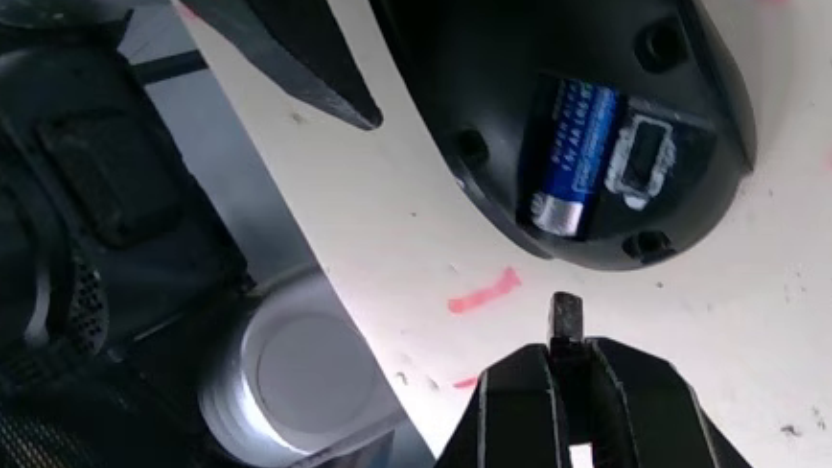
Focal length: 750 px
Question: What's the as-the-crow-flies distance from the battery seen at <568, 158> to the receiver seen at <564, 317>? Answer in millimeters.
Answer: roughly 53 mm

Question: To grasp the battery seen at <568, 158>, what opening width is needed? Answer in millimeters.
Answer: roughly 10 mm

Question: Which object has the greater depth, the receiver seen at <564, 317> or the battery seen at <568, 158>?
Answer: the battery

Question: How long is the battery seen at <568, 158>, measured along its longest visible side? Answer in millimeters.
Answer: roughly 31 mm

